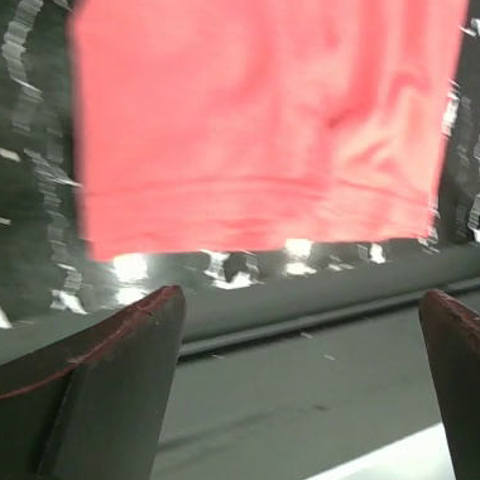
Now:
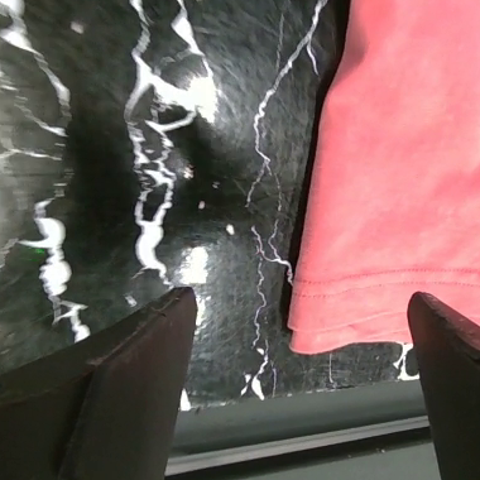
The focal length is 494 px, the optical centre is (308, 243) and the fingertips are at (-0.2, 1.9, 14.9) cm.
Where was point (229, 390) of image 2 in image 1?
[38, 308]
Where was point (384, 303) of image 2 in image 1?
[176, 213]
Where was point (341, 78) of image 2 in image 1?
[84, 8]
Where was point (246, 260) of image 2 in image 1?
[27, 181]
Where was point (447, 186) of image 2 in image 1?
[213, 102]
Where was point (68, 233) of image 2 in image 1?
out of view
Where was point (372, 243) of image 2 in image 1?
[151, 158]
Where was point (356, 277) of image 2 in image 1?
[142, 190]
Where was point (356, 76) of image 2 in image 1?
[99, 5]
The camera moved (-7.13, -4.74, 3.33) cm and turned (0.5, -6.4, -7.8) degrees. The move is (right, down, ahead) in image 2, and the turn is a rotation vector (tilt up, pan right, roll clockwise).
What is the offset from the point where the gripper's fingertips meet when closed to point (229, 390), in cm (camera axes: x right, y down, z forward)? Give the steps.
In image 1: (38, 308)
Lens distortion: small
Without the rotation = (38, 308) rotated by (-0.5, 6.4, 7.8) degrees = (99, 277)
Parallax in x = 99 − 229 = -130 px
Pixels from centre = 99 − 308 = -209 px
Depth = (focal length × move right − pixels from centre × move ahead) / parallax = (494 × (-7.13) − (-209) × 3.33) / (-130) = (-3522.22 − (-695.97)) / (-130) = -2826.25 / (-130) = 21.7 cm
Right of the camera = (x − centre x) × depth / focal length = (229 − 308) × 21.7 / 494 = -3.5 cm
Down from the camera = (y − centre y) × depth / focal length = (390 − 243) × 21.7 / 494 = 6.5 cm
Offset = (right, down, depth) − fingertips = (-3.5, 6.5, 21.7) − (-0.2, 1.9, 14.9) = (-3.3, 4.6, 6.8) cm
If I closed now, would that point be between the fingertips? no
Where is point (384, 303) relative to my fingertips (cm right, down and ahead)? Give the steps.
In image 1: (176, 213)
Lens distortion: small
Without the rotation = (176, 213) rotated by (-0.5, 6.4, 7.8) degrees = (238, 204)
Parallax in x = 238 − 384 = -146 px
Pixels from centre = 238 − 308 = -70 px
Depth = (focal length × move right − pixels from centre × move ahead) / parallax = (494 × (-7.13) − (-70) × 3.33) / (-146) = (-3522.22 − (-233.1)) / (-146) = -3289.12 / (-146) = 22.5 cm
Right of the camera = (x − centre x) × depth / focal length = (384 − 308) × 22.5 / 494 = 3.5 cm
Down from the camera = (y − centre y) × depth / focal length = (303 − 243) × 22.5 / 494 = 2.7 cm
Offset = (right, down, depth) − fingertips = (3.5, 2.7, 22.5) − (-0.2, 1.9, 14.9) = (3.7, 0.8, 7.6) cm
If I closed now, would that point be between the fingertips? no
